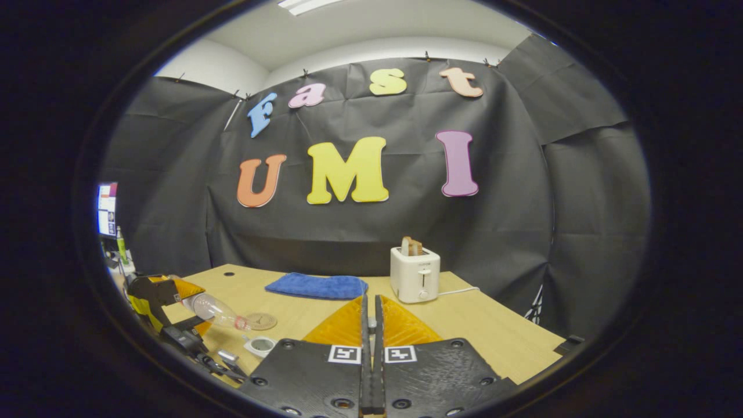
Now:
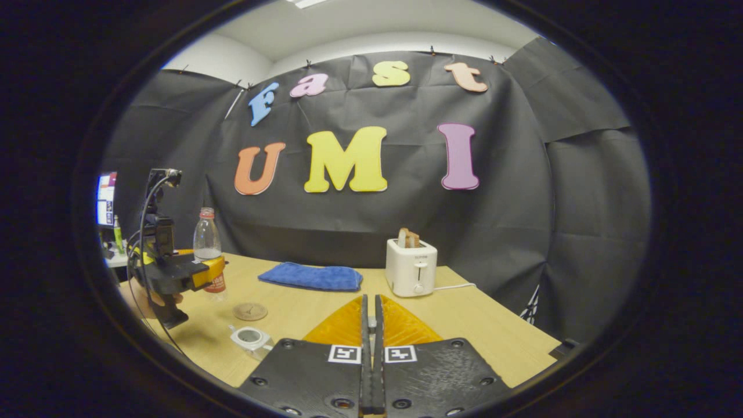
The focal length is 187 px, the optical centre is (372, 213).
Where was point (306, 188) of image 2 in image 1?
[309, 200]
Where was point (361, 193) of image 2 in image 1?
[364, 203]
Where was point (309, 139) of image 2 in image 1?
[309, 151]
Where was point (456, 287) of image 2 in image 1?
[460, 292]
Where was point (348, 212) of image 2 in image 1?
[351, 223]
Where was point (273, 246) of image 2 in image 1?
[278, 257]
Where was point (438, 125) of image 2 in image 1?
[436, 133]
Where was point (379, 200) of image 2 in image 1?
[381, 209]
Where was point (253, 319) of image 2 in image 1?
[264, 328]
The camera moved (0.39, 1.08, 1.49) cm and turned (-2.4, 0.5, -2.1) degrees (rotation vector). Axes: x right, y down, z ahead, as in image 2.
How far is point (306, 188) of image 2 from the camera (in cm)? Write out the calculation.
In image 1: (309, 200)
Lens distortion: small
With the camera's turn undone = (309, 200) rotated by (2.4, -0.5, 2.1) degrees = (308, 190)
Disparity in x = 308 − 306 = 2 px, too small to triangulate
Estimated depth ≈ 75.5 cm
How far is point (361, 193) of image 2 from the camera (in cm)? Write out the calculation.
In image 1: (364, 203)
Lens distortion: small
With the camera's turn undone = (364, 203) rotated by (2.4, -0.5, 2.1) degrees = (363, 195)
Disparity in x = 363 − 361 = 2 px, too small to triangulate
Estimated depth ≈ 71.5 cm
